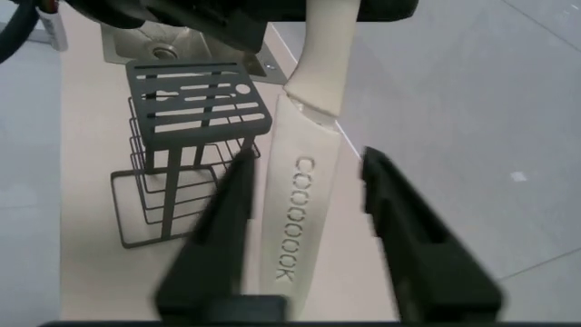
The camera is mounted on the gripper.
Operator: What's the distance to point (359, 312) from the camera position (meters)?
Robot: 0.434 m from the camera.
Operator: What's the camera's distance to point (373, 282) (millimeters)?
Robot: The depth is 476 mm.
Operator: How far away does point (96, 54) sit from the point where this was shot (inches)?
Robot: Looks like 21.8 in.
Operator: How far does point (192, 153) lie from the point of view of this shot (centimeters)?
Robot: Close to 49.2 cm.
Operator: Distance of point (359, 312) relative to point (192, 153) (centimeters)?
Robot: Best guess: 35.8 cm.
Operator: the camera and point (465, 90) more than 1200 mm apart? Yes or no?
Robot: No
